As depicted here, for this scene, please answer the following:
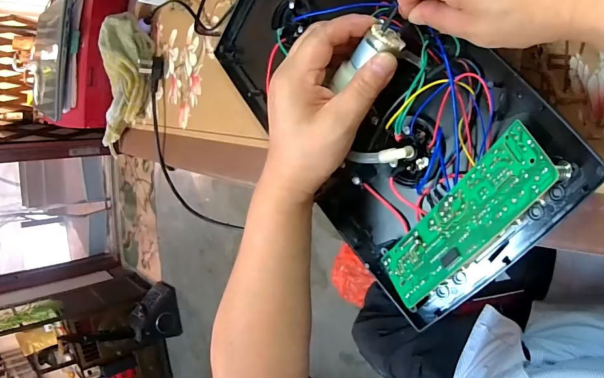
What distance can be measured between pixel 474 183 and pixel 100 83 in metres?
0.613

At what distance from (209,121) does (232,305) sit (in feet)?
0.843

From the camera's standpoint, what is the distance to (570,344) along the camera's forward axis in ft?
1.022

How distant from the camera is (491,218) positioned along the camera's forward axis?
0.746 feet

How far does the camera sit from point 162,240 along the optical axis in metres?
2.027

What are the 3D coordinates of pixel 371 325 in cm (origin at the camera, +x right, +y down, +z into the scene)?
(11.4, 24.3, 67.3)

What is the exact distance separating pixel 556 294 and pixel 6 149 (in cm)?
218.8

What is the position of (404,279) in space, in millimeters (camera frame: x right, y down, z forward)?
(76, 69, 291)

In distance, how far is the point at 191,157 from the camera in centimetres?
51.9

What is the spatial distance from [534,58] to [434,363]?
46.6 cm

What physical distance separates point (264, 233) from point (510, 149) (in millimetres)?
180

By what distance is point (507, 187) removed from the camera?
0.219 meters

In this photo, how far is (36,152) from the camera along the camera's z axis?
59.88 inches

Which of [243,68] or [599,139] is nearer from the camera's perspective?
[599,139]

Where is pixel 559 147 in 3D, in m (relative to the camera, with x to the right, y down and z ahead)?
(0.163, -0.023, 0.218)

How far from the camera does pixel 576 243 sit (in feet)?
0.807

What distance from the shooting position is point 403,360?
594mm

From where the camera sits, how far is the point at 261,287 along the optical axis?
0.298m

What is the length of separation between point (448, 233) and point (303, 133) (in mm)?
118
